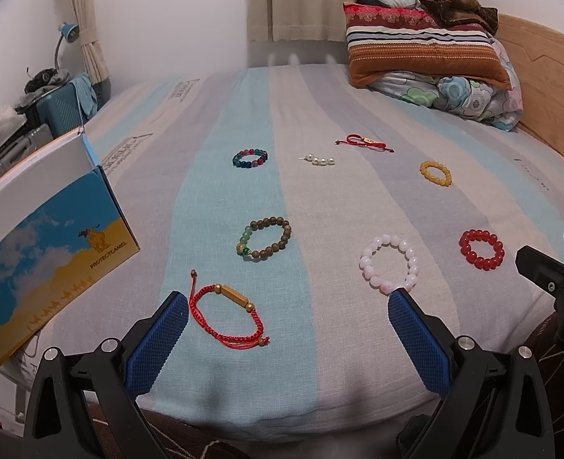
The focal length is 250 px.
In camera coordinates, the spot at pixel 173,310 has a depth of 4 inches.
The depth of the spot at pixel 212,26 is 34 inches.
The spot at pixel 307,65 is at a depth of 39 inches.
